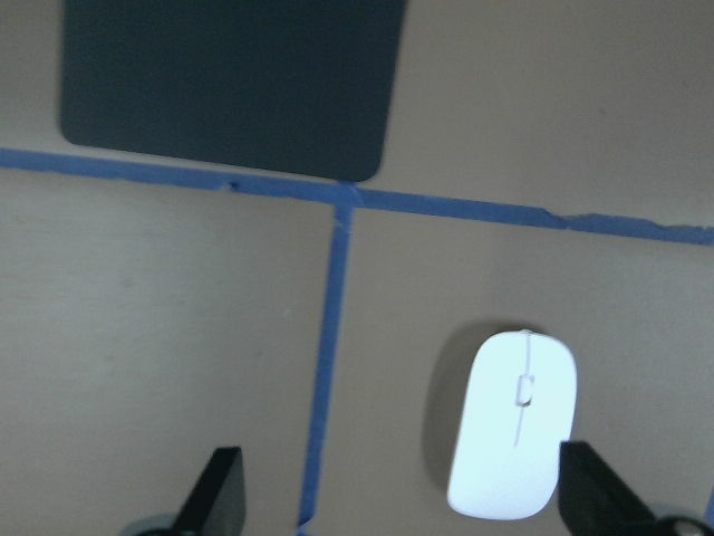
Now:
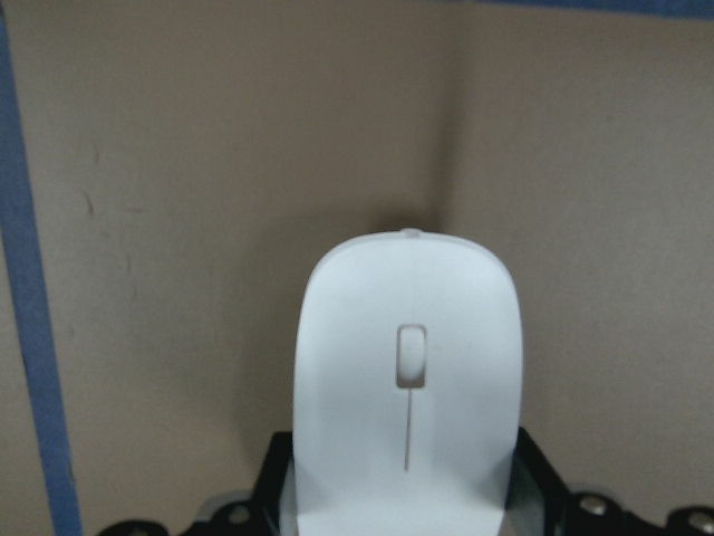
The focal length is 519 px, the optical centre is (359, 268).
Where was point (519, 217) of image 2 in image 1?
[586, 330]
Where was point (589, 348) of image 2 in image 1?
[621, 402]
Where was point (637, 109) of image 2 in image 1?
[649, 281]
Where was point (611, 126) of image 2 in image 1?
[635, 288]
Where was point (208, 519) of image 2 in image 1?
on the gripper
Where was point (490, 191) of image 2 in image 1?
[572, 316]
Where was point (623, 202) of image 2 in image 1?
[641, 325]
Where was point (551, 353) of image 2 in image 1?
[600, 403]
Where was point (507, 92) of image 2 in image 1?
[583, 270]
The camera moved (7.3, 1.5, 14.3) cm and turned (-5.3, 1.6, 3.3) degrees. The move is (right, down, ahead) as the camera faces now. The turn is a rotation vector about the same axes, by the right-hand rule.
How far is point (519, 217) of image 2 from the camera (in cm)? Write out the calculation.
Match in image 1: (586, 330)
Lens distortion: small
With the camera's turn undone = (586, 330) rotated by (5.3, -1.6, -3.3) degrees = (569, 269)
Shift in y = 269 - 217 = 52 px
Pixels from centre = 269 - 268 = 1 px
Depth = (focal length * move down - pixels from centre * move ahead) / shift = (519 * 1.5 - 1 * 14.3) / 52 = (778.5 - 14.3) / 52 = 764.2 / 52 = 14.7 cm
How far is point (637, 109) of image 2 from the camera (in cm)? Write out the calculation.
Match in image 1: (649, 281)
Lens distortion: small
With the camera's turn undone = (649, 281) rotated by (5.3, -1.6, -3.3) degrees = (630, 217)
Shift in y = 217 - 109 = 108 px
Pixels from centre = 217 - 268 = -51 px
Depth = (focal length * move down - pixels from centre * move ahead) / shift = (519 * 1.5 - (-51) * 14.3) / 108 = (778.5 - (-729.3)) / 108 = 1507.8 / 108 = 14.0 cm
